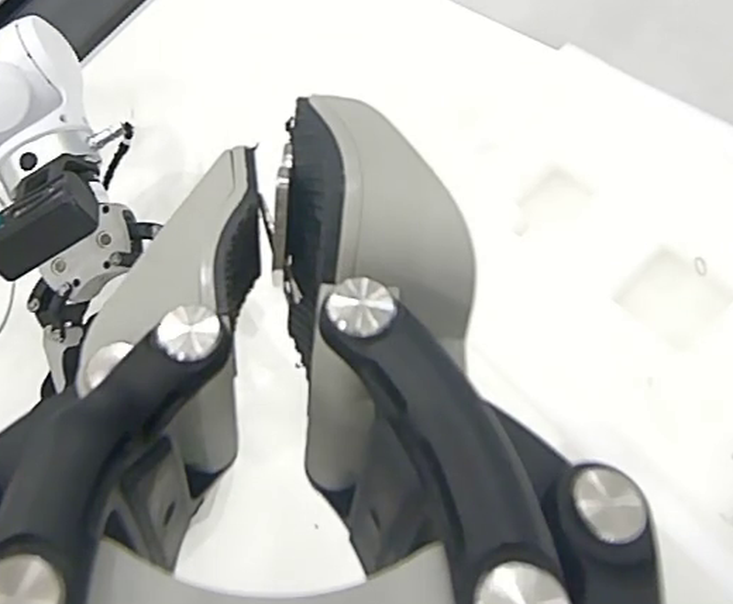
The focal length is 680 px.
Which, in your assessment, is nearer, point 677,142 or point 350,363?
point 350,363

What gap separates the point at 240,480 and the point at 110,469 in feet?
1.426

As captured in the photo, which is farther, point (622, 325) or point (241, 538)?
point (241, 538)

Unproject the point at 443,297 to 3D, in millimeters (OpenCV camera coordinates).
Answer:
(11, -1, 102)

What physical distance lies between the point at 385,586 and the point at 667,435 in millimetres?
354

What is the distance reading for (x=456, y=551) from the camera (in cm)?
7.1

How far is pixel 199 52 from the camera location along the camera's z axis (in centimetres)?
66.3

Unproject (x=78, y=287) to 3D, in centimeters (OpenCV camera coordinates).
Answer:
(-20.8, -0.8, 47.2)

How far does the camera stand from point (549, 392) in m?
0.411

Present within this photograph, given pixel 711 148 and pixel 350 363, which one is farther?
pixel 711 148

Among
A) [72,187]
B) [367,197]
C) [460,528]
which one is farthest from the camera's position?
[72,187]

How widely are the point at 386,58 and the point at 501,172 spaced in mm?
179

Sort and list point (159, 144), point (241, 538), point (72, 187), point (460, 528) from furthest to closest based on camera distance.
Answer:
point (159, 144) → point (241, 538) → point (72, 187) → point (460, 528)

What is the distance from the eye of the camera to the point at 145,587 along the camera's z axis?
67 mm

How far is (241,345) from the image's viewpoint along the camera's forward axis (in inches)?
20.84

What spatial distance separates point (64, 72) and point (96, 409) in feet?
1.547

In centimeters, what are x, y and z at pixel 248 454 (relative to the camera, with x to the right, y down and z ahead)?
(-8.6, 10.5, 49.8)

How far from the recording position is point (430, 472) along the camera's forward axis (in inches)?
3.01

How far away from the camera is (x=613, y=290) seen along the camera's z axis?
0.420 m

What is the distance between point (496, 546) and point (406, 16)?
0.577 m

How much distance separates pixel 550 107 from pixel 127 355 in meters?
0.436

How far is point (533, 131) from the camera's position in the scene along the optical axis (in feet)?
1.530

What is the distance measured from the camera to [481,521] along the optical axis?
72 millimetres
